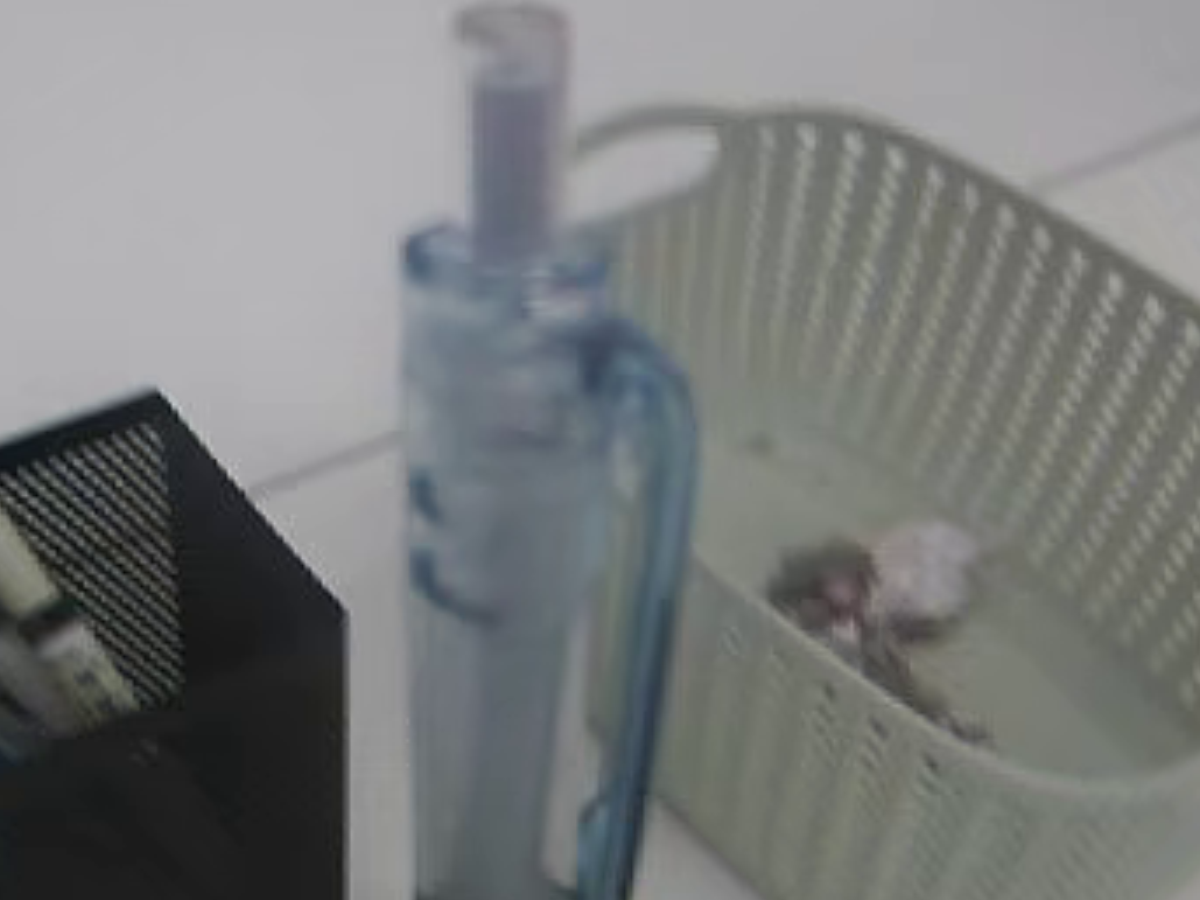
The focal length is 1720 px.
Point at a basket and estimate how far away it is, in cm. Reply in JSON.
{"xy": [904, 341], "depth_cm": 47.0}
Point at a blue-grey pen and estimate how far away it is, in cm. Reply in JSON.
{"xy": [530, 390], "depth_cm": 8.9}
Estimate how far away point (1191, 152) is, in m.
0.63
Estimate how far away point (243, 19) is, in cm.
65.5
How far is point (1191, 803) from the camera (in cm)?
31.4
